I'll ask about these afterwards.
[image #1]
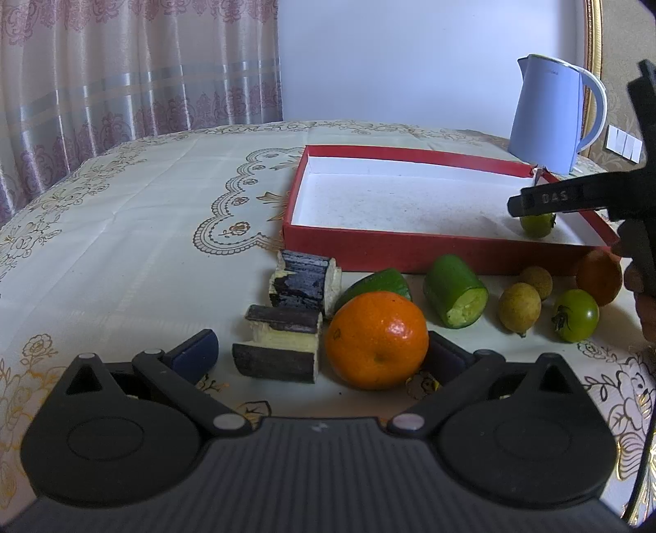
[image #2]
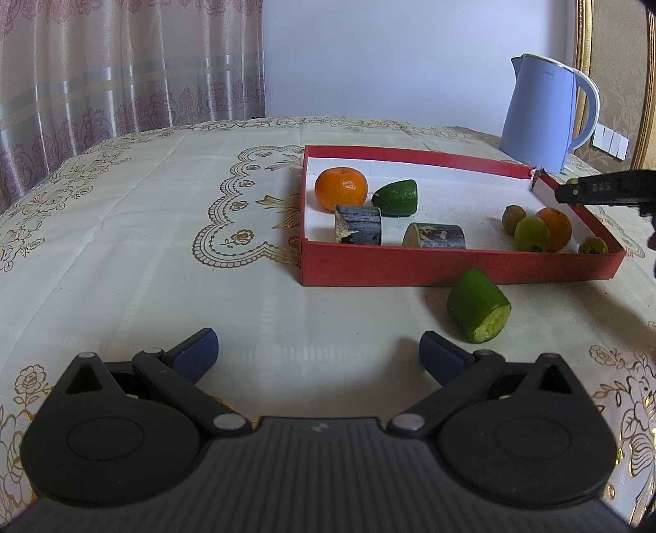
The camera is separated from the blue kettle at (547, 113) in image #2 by 16.0 inches.
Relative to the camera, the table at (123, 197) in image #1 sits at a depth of 12.4 inches.
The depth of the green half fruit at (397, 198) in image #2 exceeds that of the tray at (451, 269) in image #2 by 2.5 inches.
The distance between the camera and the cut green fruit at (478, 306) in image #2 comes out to 5.8 inches.
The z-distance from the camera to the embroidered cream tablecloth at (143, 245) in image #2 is 8.6 inches.
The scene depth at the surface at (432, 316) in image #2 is 6.7 inches.
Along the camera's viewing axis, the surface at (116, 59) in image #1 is 21.6 inches out.
